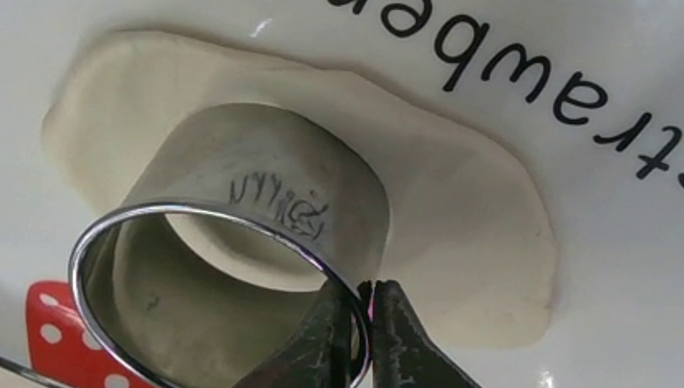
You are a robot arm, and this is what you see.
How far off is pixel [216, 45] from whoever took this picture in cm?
Approx. 15.1 centimeters
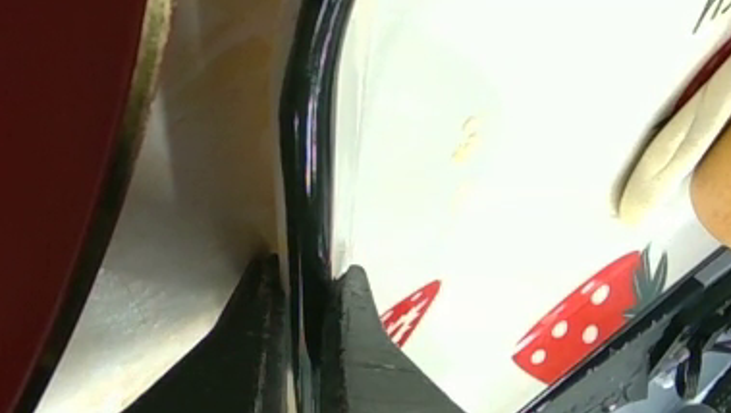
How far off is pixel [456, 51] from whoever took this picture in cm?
Approx. 13.6 centimeters
